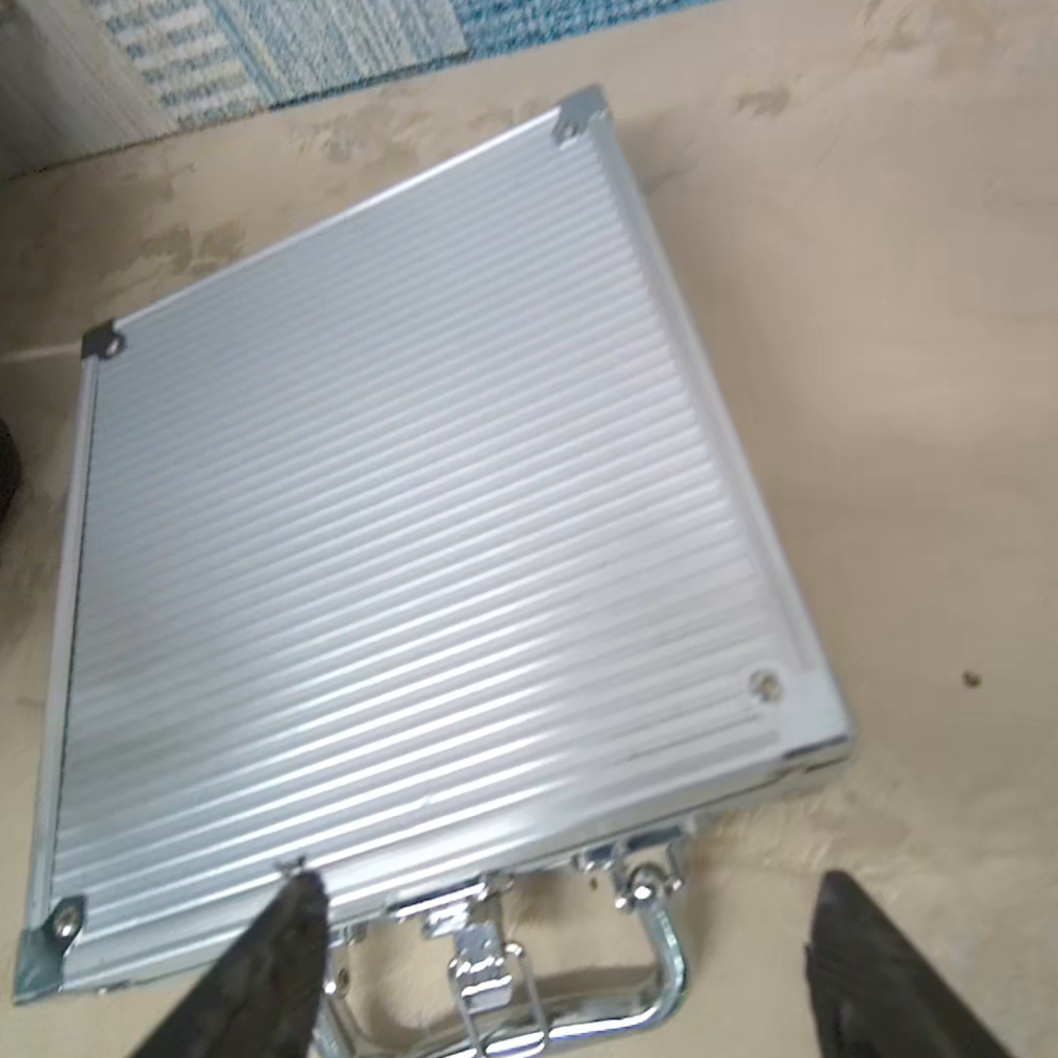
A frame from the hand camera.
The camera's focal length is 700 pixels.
The estimated depth of the handle from the camera is 19.1 cm.
Straight-line distance, the handle at (509,1034) to the ribbed silver case at (439,643): 10.4 cm.
The distance from the camera to the ribbed silver case is 17.9 cm.
Measured across, the ribbed silver case comes to 20.5 cm.
